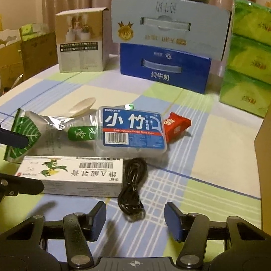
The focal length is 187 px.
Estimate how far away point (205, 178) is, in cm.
22.4
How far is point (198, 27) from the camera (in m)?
0.296
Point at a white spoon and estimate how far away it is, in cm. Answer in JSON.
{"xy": [83, 104], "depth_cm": 30.3}
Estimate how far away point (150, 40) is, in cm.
36.3
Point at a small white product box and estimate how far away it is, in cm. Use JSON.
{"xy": [80, 43], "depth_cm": 40.8}
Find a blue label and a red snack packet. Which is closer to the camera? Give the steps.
Blue label: pixel (132, 131), depth ≈ 21.1 cm
Red snack packet: pixel (177, 125), depth ≈ 25.7 cm
Compare the depths: 21.1 < 25.7
Closer to the camera: blue label
